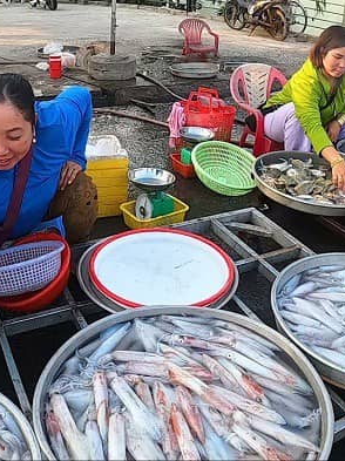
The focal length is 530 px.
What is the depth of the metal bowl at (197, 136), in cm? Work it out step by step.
Edge pixels: (180, 135), (215, 135)
Actual span ~ 33.0 cm
Apparent span = 215 - 180 = 35 px
Depth = focal length * actual span / apparent span = 530 * 33.0 / 35 = 499.7 cm
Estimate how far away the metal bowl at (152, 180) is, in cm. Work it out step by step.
Edge pixels: (129, 179), (175, 179)
Actual span ~ 34.1 cm
Apparent span = 175 - 129 = 46 px
Depth = focal length * actual span / apparent span = 530 * 34.1 / 46 = 392.9 cm
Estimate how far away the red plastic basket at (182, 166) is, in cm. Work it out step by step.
Edge pixels: (169, 154), (195, 175)
Actual span ~ 31.0 cm
Apparent span = sqrt((195 - 169)**2 + (175 - 154)**2) = 33 px
Depth = focal length * actual span / apparent span = 530 * 31.0 / 33 = 497.9 cm
